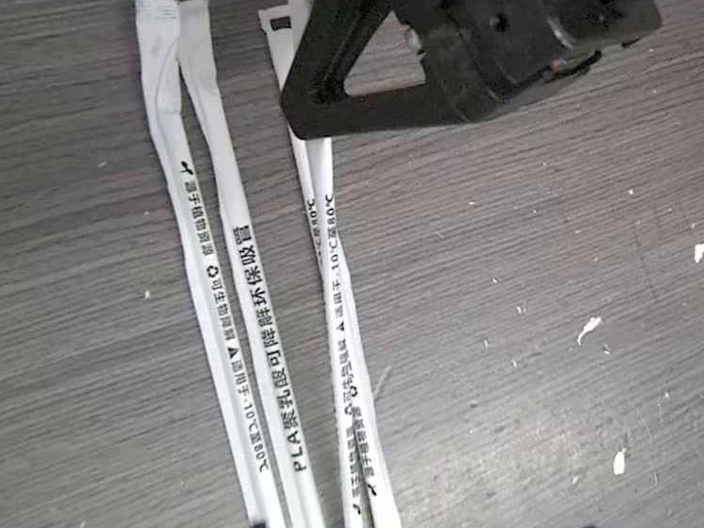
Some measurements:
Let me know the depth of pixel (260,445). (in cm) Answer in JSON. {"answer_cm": 24}
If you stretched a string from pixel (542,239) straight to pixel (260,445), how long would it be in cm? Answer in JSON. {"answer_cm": 14}
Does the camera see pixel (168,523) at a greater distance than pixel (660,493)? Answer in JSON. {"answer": false}
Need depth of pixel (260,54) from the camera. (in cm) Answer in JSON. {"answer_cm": 24}
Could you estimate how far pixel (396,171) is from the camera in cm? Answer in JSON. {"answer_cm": 26}
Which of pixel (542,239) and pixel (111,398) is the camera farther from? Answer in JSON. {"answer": "pixel (542,239)"}
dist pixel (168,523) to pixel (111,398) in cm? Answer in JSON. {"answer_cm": 5}
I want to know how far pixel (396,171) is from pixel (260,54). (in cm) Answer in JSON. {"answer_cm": 7}
